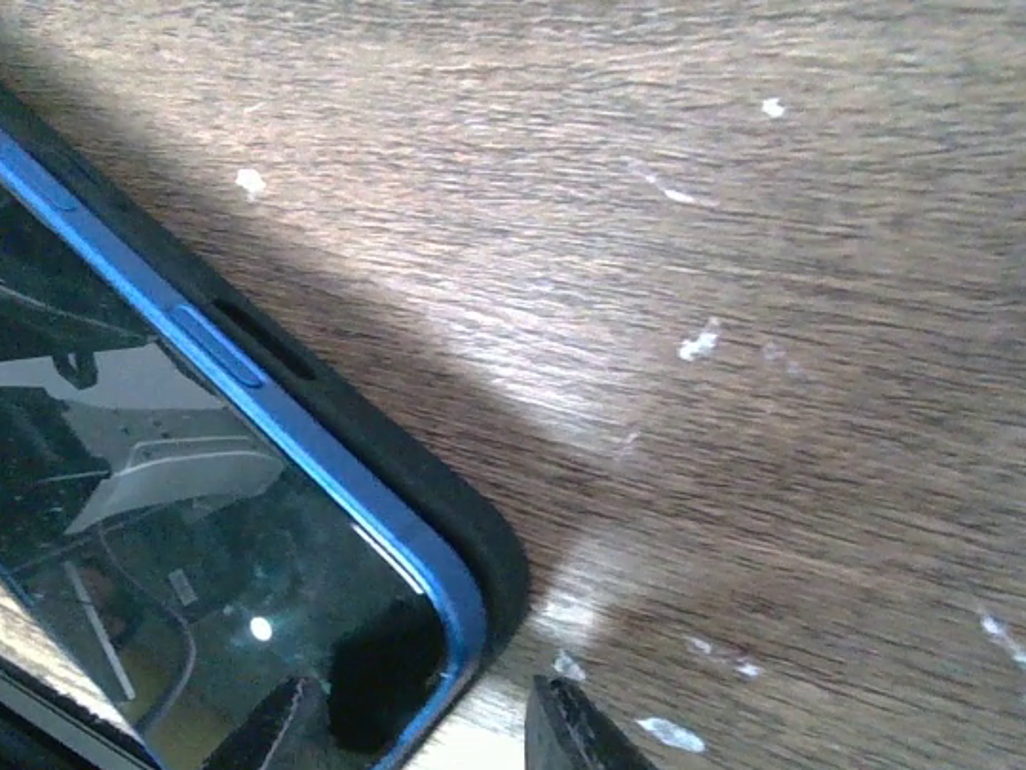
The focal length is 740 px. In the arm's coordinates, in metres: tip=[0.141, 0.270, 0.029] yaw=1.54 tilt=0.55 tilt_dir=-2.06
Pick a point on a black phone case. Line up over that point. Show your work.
Black phone case: pixel (470, 523)
Spot straight below the gripper: (426, 724)
Offset right in the image ≈ 0.001 m
Offset up in the image ≈ 0.024 m
Image right, in the arm's axes = (cos(yaw), sin(yaw)) = (cos(1.54), sin(1.54)) = (0.031, 1.000)
Image up, in the arm's axes = (-sin(yaw), cos(yaw)) = (-1.000, 0.031)
Move = offset right × image right + offset up × image up = 0.001 × (0.031, 1.000) + 0.024 × (-1.000, 0.031) = (-0.024, 0.002) m
Goal = tip + move = (0.141, 0.270) + (-0.024, 0.002) = (0.117, 0.272) m
Length of the move = √((-0.024)² + 0.002²) = 0.024 m
Lined up to begin with (within 0.02 m)? 0.024 ≥ 0.02, so no
